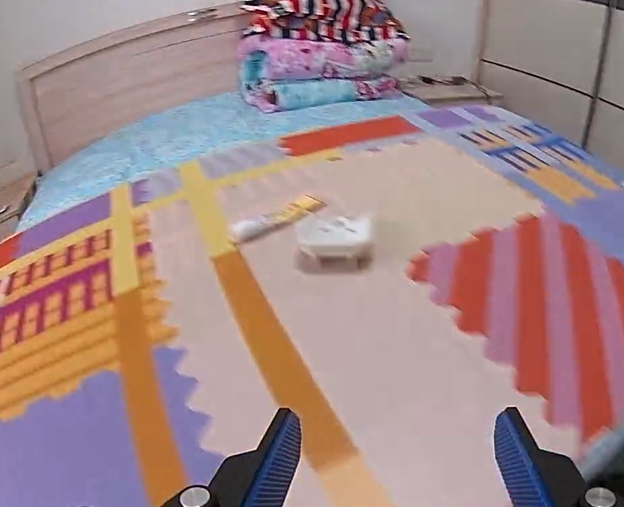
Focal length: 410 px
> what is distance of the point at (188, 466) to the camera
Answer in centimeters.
19.0 centimeters
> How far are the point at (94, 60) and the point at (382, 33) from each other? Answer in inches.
49.8 inches
